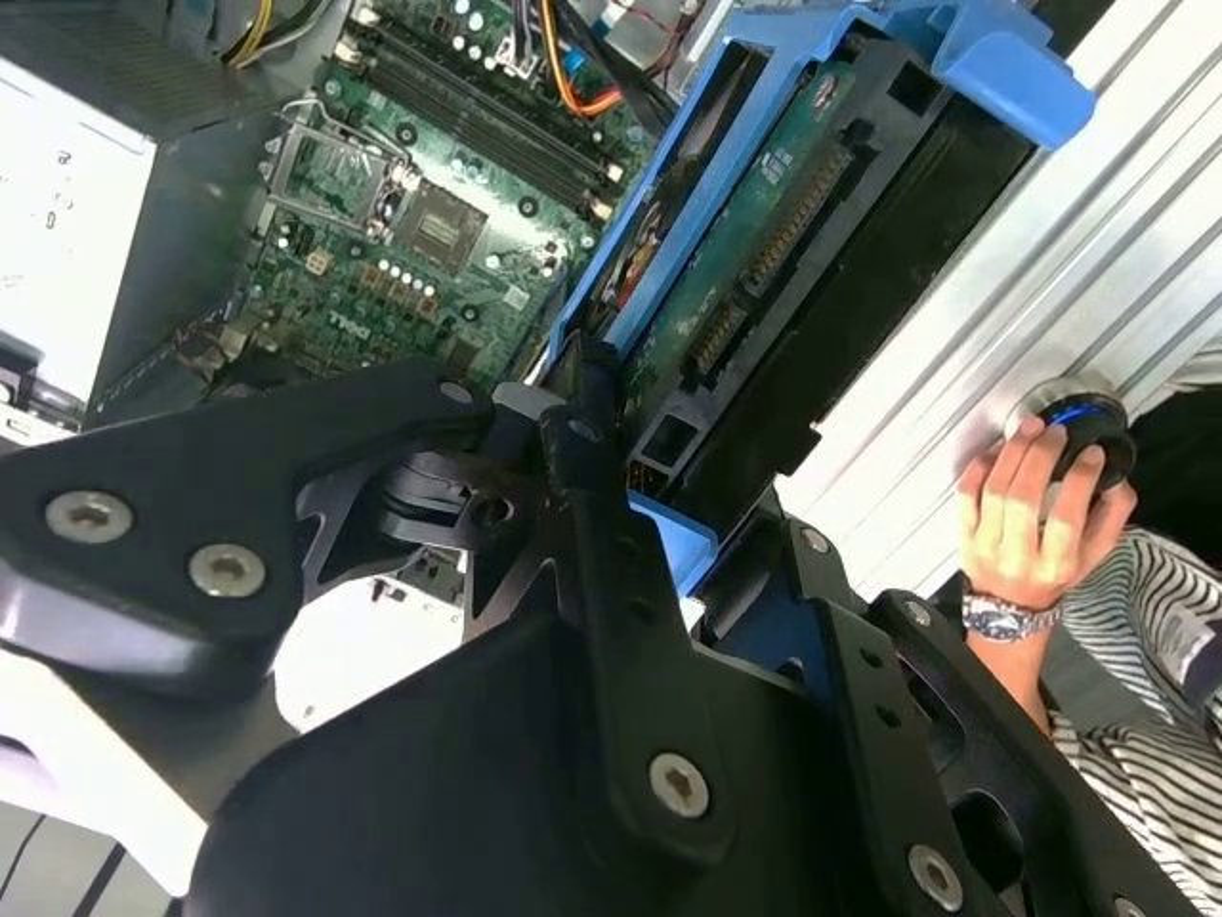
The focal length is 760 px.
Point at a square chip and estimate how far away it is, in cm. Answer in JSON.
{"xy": [443, 228], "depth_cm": 43.6}
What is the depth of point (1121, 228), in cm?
44.5
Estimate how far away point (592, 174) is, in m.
0.406
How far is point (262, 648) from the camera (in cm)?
6.6
